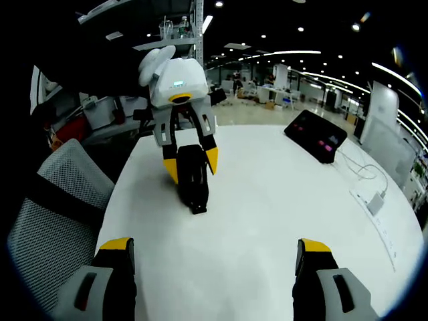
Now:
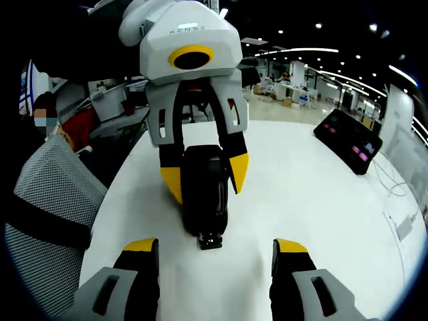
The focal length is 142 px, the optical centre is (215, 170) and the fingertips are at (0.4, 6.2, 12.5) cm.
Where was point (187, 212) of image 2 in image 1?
[182, 186]
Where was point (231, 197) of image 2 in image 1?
[209, 177]
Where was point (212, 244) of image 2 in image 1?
[200, 209]
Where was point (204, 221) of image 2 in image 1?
[192, 192]
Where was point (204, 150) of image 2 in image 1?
[190, 148]
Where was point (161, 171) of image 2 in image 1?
[164, 162]
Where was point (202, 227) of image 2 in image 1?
[191, 197]
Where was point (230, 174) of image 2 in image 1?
[207, 161]
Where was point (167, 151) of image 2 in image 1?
[167, 149]
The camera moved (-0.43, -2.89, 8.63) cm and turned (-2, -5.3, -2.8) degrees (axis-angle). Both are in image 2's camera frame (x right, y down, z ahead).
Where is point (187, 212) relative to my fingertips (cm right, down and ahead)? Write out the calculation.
Match in image 1: (182, 186)
Lens distortion: small
Without the rotation = (182, 186) rotated by (2, 5.3, 2.8) degrees = (195, 179)
Parallax in y = 179 - 212 = -33 px
Pixels from centre = 179 - 170 = 9 px
Depth = (focal length * move down - pixels from centre * move ahead) / parallax = (142 * (-2.89) - 9 * 8.63) / (-33) = (-410.38 - 77.67) / (-33) = -488.05 / (-33) = 14.8 cm
Right of the camera = (x - centre x) * depth / focal length = (187 - 215) * 14.8 / 142 = -2.9 cm
Down from the camera = (y - centre y) * depth / focal length = (212 - 170) * 14.8 / 142 = 4.4 cm
Offset = (right, down, depth) - fingertips = (-2.9, 4.4, 14.8) - (0.4, 6.2, 12.5) = (-3.3, -1.8, 2.3) cm
Between the fingers? no
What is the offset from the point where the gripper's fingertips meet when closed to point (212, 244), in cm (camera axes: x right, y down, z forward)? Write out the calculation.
Match in image 1: (200, 209)
Lens distortion: too large to triangulate
Estimated depth: about 14.3 cm
Right of the camera: about -0.3 cm
Down from the camera: about 8.2 cm
Offset = (right, down, depth) - fingertips = (-0.3, 8.2, 14.3) - (0.4, 6.2, 12.5) = (-0.7, 2.0, 1.8) cm
Between the fingers? no
